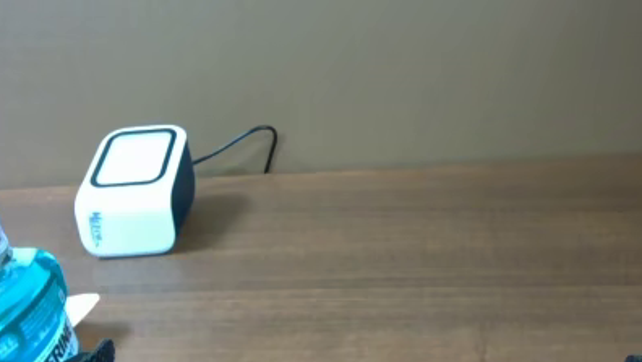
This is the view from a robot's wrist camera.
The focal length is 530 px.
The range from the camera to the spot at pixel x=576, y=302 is 37.4 centimeters.
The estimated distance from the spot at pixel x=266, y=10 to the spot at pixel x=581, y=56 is 34.5 centimeters.
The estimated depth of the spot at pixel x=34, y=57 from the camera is 62.2 centimeters.
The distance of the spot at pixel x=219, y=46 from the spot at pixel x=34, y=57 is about 21.4 centimeters.
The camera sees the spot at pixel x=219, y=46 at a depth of 59.3 centimeters.
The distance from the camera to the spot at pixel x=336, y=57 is 58.5 centimeters.
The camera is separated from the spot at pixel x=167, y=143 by 53.5 centimeters.
